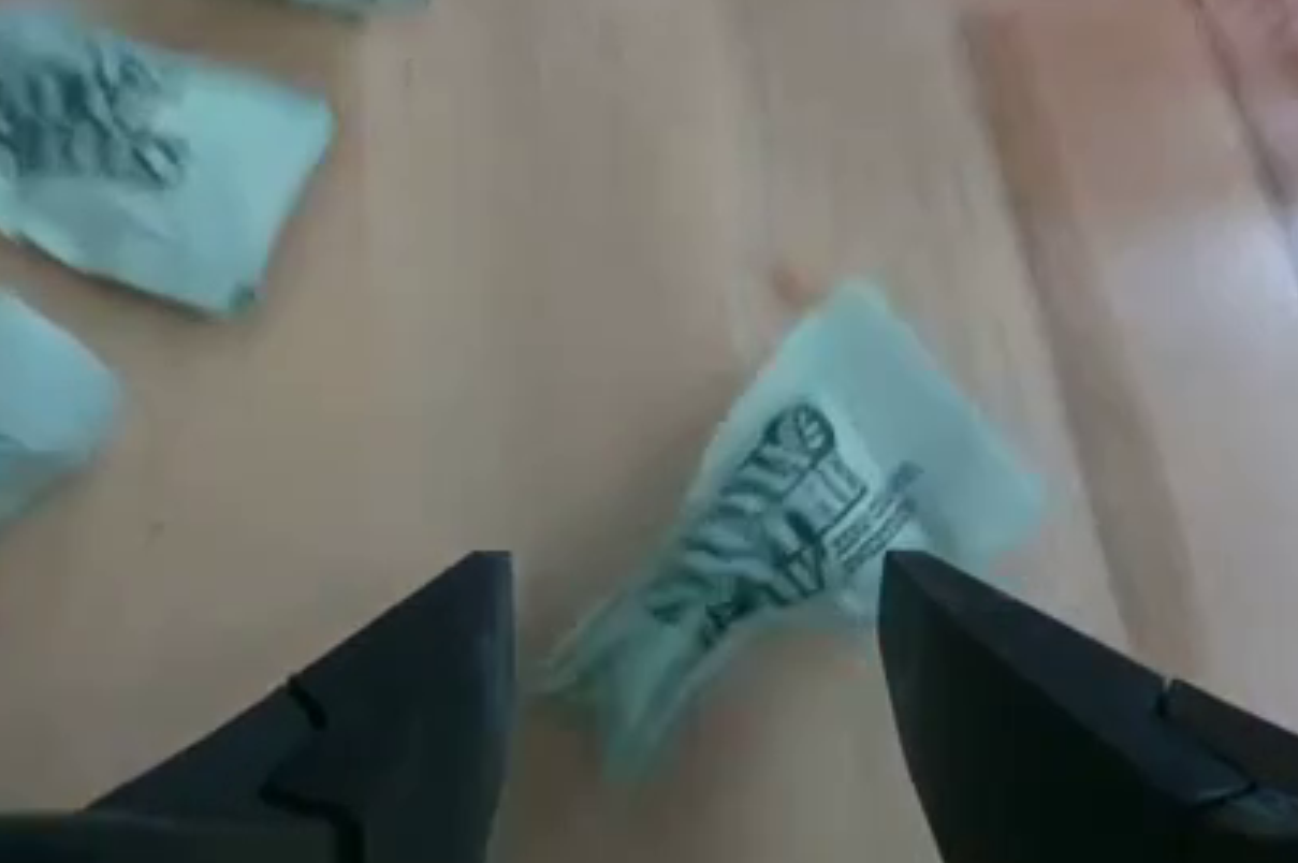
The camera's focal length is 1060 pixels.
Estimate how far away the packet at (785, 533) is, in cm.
11.7
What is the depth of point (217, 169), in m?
0.121
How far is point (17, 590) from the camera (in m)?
0.105
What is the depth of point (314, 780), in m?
0.062
